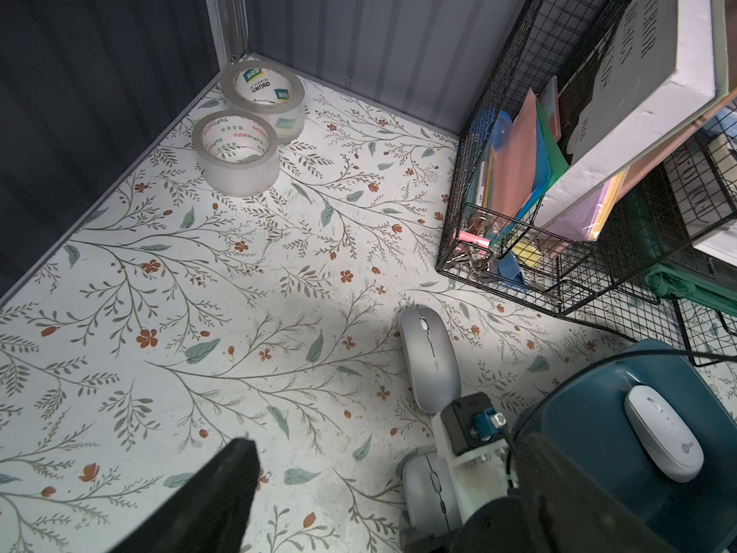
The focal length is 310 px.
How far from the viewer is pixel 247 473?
9.2cm

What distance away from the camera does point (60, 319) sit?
0.994 feet

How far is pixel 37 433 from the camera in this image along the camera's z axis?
26.2 cm

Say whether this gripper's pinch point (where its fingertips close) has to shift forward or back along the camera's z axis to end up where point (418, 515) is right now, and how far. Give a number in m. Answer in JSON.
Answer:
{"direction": "forward", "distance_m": 0.171}

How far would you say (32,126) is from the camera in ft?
1.052

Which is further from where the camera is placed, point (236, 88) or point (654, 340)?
point (236, 88)

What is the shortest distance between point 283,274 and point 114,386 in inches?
6.99

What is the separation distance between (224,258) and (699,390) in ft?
1.864

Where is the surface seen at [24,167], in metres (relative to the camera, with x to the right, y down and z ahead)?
(-0.342, -0.102, 0.325)

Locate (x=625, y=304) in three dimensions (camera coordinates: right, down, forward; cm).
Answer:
(39.3, 4.0, 45.4)

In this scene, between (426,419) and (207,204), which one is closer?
(426,419)

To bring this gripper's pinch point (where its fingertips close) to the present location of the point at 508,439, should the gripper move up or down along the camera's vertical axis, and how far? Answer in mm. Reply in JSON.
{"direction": "down", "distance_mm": 55}

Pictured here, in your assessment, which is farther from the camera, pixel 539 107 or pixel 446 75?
pixel 446 75

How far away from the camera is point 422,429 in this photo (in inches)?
12.58

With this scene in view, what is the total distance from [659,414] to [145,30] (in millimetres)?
775

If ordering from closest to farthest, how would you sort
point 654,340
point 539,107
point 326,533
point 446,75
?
point 326,533
point 654,340
point 539,107
point 446,75

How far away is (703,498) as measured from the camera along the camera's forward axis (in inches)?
12.07

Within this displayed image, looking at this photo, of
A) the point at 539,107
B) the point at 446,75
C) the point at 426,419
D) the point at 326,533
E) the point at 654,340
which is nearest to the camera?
the point at 326,533

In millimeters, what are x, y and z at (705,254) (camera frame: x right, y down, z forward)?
(339, -21, 294)

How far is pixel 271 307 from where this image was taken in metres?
0.348

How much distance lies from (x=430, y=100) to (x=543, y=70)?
0.184m

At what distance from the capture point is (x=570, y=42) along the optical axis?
42.6 centimetres

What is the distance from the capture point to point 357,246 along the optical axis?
1.338 ft

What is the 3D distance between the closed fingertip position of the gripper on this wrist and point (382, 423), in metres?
0.237

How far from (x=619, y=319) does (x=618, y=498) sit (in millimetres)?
226

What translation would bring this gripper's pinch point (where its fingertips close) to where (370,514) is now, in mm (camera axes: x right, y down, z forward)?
(-2, 149, 182)

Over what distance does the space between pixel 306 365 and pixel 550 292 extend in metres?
0.348
